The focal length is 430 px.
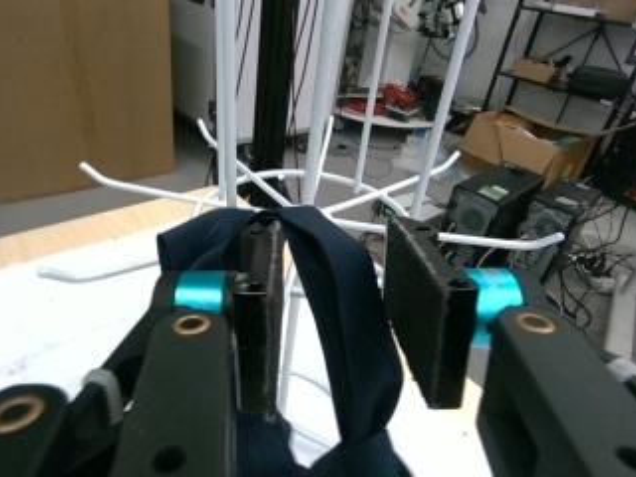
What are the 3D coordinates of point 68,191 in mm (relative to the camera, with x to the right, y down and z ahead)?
(-1067, -200, 1773)

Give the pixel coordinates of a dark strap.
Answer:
(346,299)

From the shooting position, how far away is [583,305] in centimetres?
166.4

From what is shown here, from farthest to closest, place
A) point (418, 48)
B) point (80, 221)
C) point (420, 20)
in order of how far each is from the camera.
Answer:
1. point (418, 48)
2. point (420, 20)
3. point (80, 221)

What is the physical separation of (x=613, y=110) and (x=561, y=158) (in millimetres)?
574

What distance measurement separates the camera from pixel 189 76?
2.23 metres

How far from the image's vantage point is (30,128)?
61.59 inches

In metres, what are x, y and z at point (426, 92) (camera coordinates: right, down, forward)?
(0.779, -1.060, 3.183)

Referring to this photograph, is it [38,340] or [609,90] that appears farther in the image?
[609,90]

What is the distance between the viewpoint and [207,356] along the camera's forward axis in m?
0.06

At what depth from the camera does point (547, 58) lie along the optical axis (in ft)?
9.59

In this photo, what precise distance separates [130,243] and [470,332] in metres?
0.49

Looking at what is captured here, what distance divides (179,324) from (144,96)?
1937 millimetres

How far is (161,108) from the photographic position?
1835mm

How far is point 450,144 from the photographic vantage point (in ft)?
9.86

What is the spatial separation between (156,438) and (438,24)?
3.15 m

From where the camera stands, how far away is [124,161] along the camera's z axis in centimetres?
185.4

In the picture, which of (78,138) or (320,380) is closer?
(320,380)
